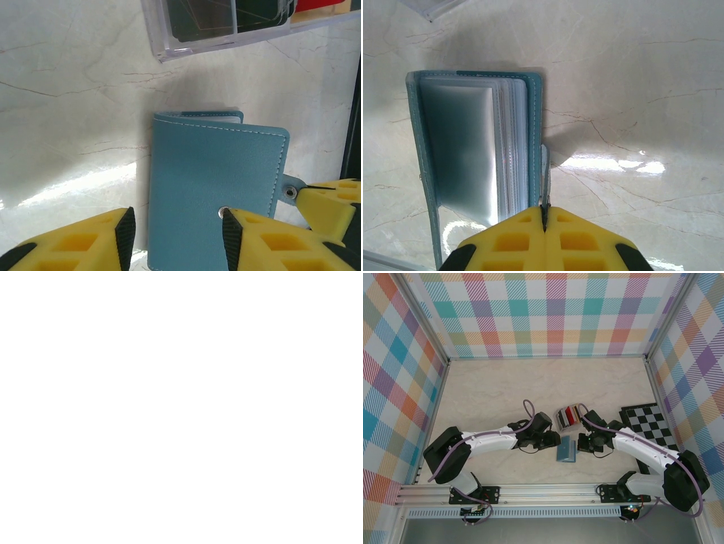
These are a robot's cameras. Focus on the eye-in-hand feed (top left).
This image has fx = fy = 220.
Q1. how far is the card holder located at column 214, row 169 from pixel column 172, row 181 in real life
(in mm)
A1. 26

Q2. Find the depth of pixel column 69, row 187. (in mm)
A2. 118

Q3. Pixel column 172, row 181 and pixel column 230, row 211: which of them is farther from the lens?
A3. pixel column 172, row 181

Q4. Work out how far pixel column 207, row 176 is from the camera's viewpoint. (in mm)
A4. 125

